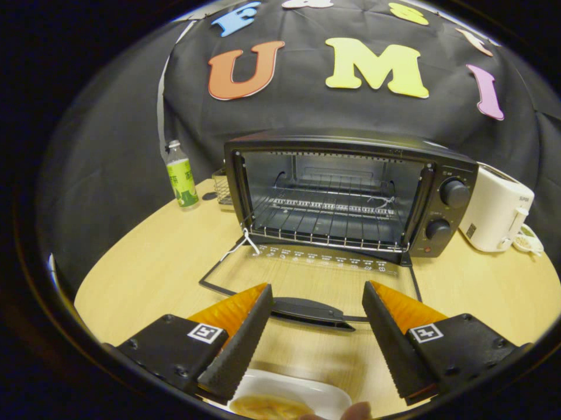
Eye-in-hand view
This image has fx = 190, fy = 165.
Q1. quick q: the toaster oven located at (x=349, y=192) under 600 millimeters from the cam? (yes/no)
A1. Yes

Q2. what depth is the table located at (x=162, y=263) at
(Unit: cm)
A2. ~31 centimeters

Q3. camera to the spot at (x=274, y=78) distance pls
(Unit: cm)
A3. ~49 centimeters

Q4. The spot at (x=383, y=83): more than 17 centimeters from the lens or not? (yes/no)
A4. Yes

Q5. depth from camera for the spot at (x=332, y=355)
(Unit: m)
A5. ~0.14 meters

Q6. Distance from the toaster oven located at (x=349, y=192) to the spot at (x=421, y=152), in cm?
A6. ~23 centimeters

